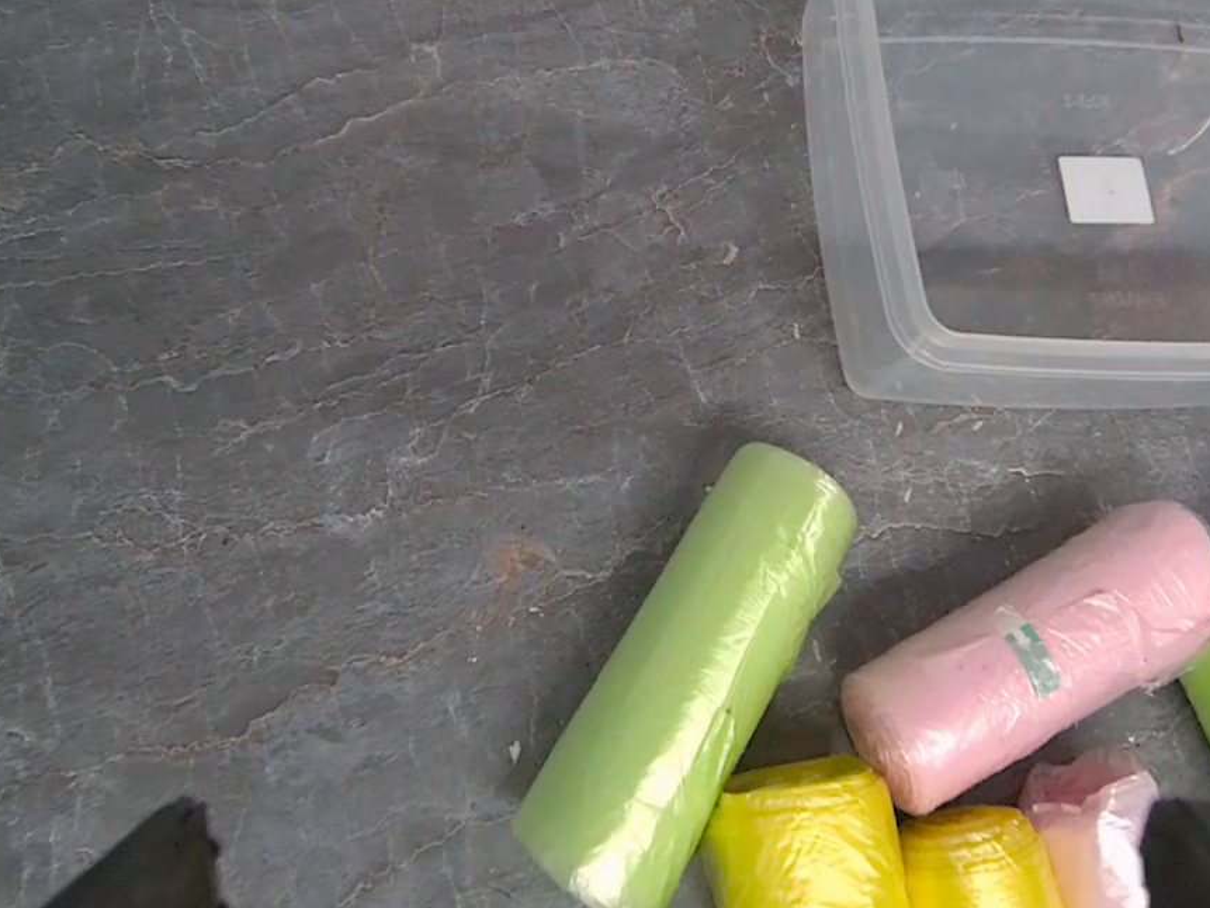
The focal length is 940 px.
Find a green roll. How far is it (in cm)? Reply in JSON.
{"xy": [642, 759], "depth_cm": 28.2}
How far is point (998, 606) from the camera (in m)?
0.32
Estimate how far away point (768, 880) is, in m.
0.28
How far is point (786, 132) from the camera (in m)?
0.41
